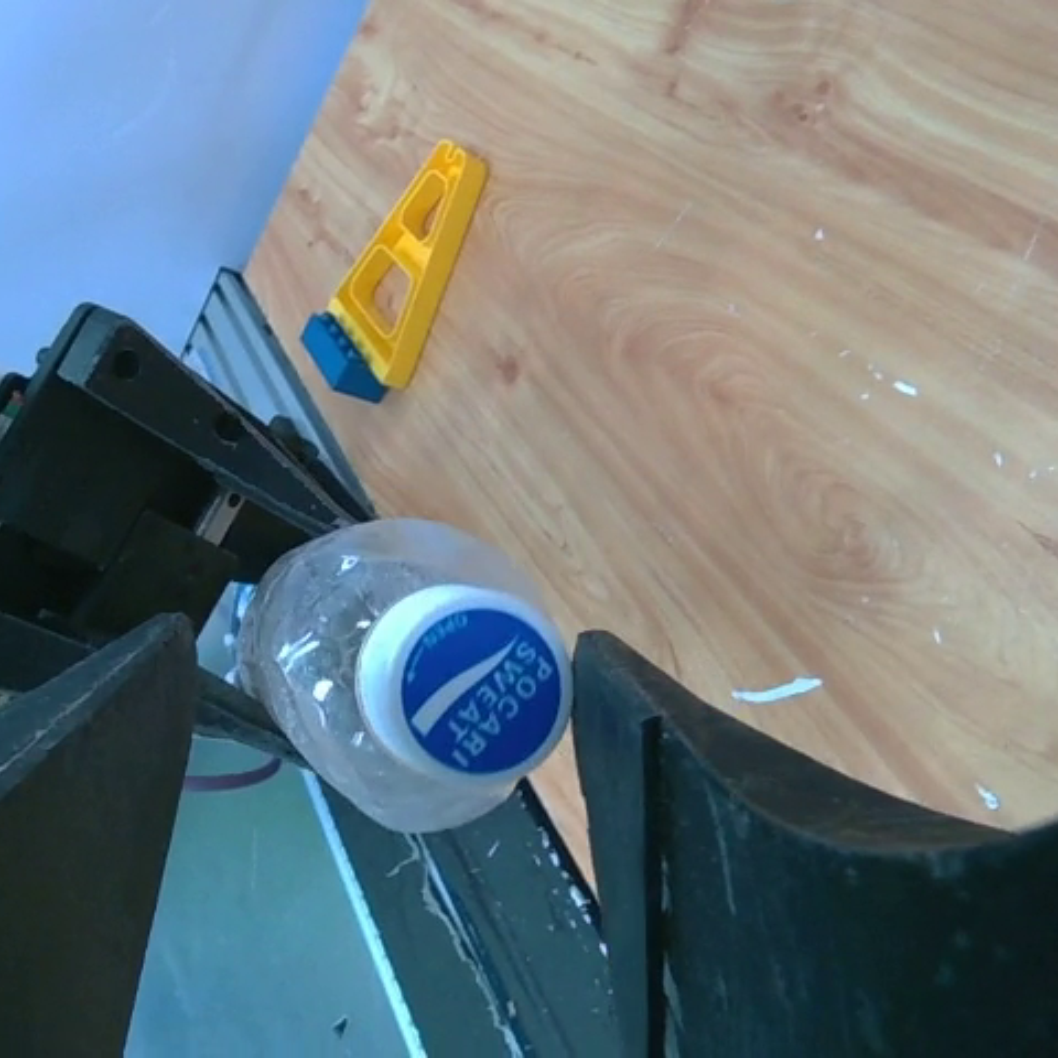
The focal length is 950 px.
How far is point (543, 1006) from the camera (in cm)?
37.0
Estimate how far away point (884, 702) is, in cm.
28.6
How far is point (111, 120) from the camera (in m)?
0.670
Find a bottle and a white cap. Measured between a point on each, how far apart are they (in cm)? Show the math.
Bottle: at (404, 660), depth ~ 13.5 cm
White cap: at (463, 662), depth ~ 13.5 cm
Gap across the image ~ 0.8 cm
Depth gap = 13.5 - 13.5 = 0.0 cm
Straight-line distance = sqrt(gap across the image**2 + depth gap**2) = sqrt(0.8**2 + 0.0**2) = 0.8 cm
